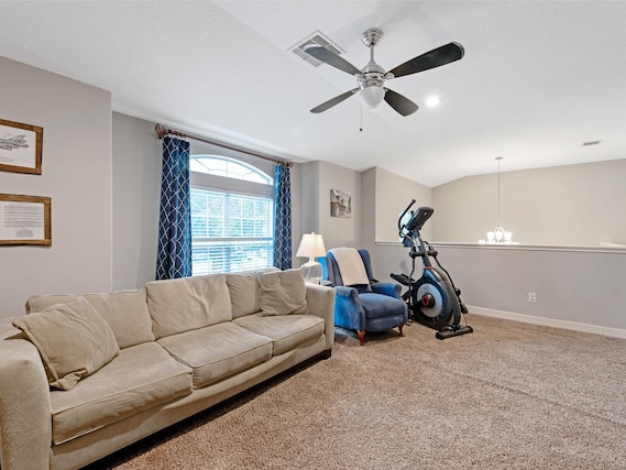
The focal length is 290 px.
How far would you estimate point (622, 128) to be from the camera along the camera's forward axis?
365cm

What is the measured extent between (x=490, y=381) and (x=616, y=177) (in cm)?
530

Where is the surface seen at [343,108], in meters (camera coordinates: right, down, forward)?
(0.35, -1.41, 3.26)

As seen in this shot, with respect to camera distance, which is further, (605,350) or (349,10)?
(605,350)

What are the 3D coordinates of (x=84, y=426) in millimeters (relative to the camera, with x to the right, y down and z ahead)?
(-1075, 903, 1434)

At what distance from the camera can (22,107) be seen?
2.23 metres

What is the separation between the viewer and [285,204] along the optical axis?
449 centimetres

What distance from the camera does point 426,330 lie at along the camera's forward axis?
11.7 feet

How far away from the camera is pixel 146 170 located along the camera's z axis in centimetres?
320

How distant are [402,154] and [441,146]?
0.62m

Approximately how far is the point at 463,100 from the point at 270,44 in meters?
2.10

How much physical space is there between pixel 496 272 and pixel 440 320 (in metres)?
1.41

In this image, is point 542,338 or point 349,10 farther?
point 542,338

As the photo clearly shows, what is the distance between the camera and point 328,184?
4860mm

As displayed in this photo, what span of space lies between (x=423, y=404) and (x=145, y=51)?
3246 millimetres

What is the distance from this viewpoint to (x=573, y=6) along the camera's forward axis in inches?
72.0

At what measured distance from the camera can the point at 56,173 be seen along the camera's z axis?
2.37 metres

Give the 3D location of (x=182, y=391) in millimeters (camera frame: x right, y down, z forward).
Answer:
(-761, 914, 1752)

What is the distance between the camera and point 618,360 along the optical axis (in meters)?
2.69

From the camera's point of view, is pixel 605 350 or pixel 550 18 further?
pixel 605 350

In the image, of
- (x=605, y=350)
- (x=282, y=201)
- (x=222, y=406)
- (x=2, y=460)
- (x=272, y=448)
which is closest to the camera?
(x=2, y=460)

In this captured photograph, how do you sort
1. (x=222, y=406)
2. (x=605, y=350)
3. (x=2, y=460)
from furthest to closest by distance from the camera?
(x=605, y=350) > (x=222, y=406) > (x=2, y=460)

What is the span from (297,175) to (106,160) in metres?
2.77
